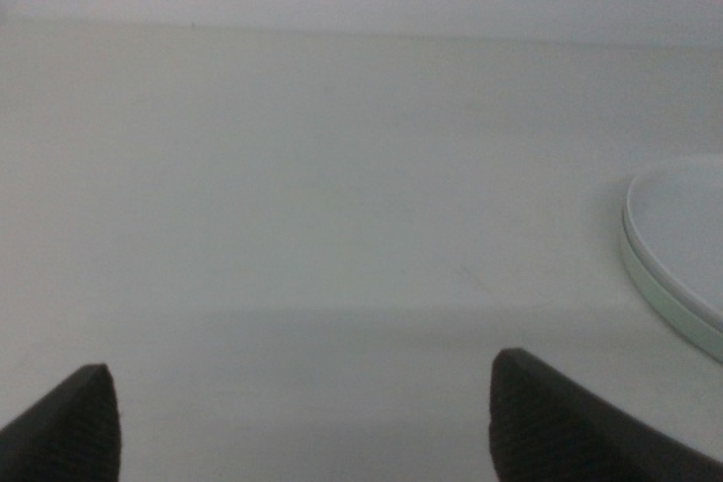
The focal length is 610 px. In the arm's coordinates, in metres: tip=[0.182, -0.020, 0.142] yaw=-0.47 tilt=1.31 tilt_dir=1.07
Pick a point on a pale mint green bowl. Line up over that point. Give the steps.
Pale mint green bowl: at (658, 294)
Spot straight below the gripper: below the image
Error right in the image ~ 0.188 m
Error up in the image ~ 0.148 m
Image right, in the arm's axes = (cos(yaw), sin(yaw)) = (cos(-0.47), sin(-0.47)) = (0.892, -0.453)
Image up, in the arm's axes = (-sin(yaw), cos(yaw)) = (0.453, 0.892)
Move = error right * image right + error up * image up = 0.188 * (0.892, -0.453) + 0.148 * (0.453, 0.892) = (0.235, 0.047) m
Target = tip + move = (0.182, -0.020) + (0.235, 0.047) = (0.417, 0.027) m
Length of the move = sqrt(0.235**2 + 0.047**2) = 0.240 m
Lined up before moving (within 0.02 m)? 0.240 >= 0.02, so no
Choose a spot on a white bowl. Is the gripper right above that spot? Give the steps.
White bowl: at (685, 224)
Spot straight below the gripper: below the image
Error right in the image ~ 0.249 m
Error up in the image ~ 0.224 m
Image right, in the arm's axes = (cos(yaw), sin(yaw)) = (cos(-0.47), sin(-0.47)) = (0.892, -0.453)
Image up, in the arm's axes = (-sin(yaw), cos(yaw)) = (0.453, 0.892)
Move = error right * image right + error up * image up = 0.249 * (0.892, -0.453) + 0.224 * (0.453, 0.892) = (0.324, 0.087) m
Target = tip + move = (0.182, -0.020) + (0.324, 0.087) = (0.506, 0.067) m
Length of the move = sqrt(0.324**2 + 0.087**2) = 0.335 m
Lined up (within 0.02 m)? 0.335 >= 0.02, so no
